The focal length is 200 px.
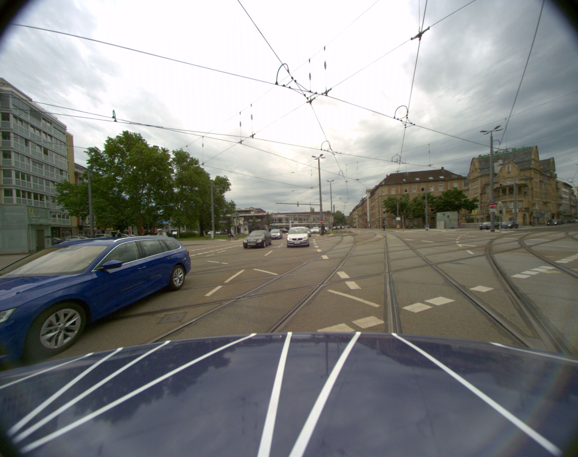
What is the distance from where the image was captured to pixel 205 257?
40.6 feet

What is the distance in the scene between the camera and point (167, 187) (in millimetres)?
37346

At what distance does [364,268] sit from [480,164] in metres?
101

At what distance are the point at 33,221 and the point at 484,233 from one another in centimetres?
4535

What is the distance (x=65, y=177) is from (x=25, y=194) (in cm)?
829

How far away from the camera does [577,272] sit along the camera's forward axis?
6077 mm

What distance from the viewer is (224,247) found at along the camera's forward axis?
18942mm

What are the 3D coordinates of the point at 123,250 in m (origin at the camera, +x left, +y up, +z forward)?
(3.28, -0.40, 4.00)

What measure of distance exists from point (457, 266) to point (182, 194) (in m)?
49.5

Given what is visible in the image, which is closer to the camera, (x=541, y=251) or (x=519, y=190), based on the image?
(x=541, y=251)

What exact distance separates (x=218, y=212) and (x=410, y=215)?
61.3 metres

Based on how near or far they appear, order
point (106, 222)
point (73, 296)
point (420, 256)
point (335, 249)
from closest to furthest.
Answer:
point (73, 296), point (420, 256), point (335, 249), point (106, 222)

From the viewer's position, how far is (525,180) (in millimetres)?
63105

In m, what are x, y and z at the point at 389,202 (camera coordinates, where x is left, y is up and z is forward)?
(-29.69, 8.33, 60.78)

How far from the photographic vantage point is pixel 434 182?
6678 centimetres

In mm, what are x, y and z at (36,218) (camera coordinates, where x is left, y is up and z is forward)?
(23562, 1167, 18869)

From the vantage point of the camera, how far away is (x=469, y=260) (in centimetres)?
850

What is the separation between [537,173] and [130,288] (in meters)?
115

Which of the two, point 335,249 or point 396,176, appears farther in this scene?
point 396,176

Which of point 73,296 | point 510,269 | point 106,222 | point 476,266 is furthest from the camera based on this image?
point 106,222

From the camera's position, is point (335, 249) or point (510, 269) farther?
point (335, 249)

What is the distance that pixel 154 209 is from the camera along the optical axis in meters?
42.3

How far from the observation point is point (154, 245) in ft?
16.2
